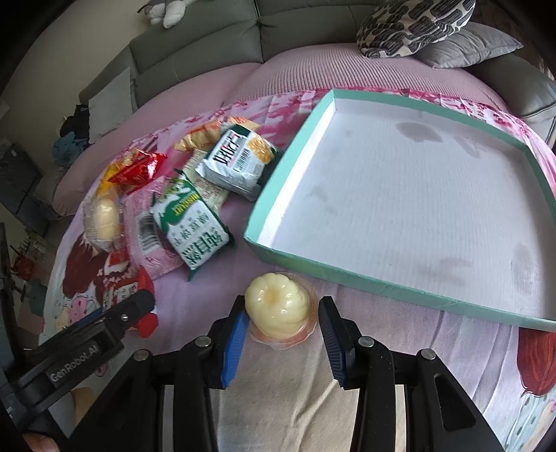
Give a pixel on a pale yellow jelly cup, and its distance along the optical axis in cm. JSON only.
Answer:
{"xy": [278, 309], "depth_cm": 9.9}

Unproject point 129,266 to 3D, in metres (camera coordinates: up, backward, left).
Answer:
(-0.023, -0.196, 0.173)

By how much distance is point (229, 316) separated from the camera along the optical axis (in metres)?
0.095

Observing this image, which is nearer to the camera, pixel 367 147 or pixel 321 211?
pixel 321 211

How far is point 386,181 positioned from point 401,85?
0.292 m

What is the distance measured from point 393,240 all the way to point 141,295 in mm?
186

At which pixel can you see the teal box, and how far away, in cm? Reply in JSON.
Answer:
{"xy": [348, 275], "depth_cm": 11.4}

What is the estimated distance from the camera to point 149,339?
0.480 ft

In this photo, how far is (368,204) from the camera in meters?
0.154

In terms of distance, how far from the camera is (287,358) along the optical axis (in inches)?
4.66

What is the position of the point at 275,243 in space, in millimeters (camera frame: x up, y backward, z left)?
(2, -158, 5)

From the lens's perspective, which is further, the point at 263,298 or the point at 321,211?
the point at 321,211

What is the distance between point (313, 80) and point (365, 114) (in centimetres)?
20.1

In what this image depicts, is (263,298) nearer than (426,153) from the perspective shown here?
Yes

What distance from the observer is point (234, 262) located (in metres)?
0.163

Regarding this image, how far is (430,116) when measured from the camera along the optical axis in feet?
0.574

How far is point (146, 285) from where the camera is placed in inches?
5.66

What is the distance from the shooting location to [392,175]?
0.162m

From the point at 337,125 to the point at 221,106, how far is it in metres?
0.387
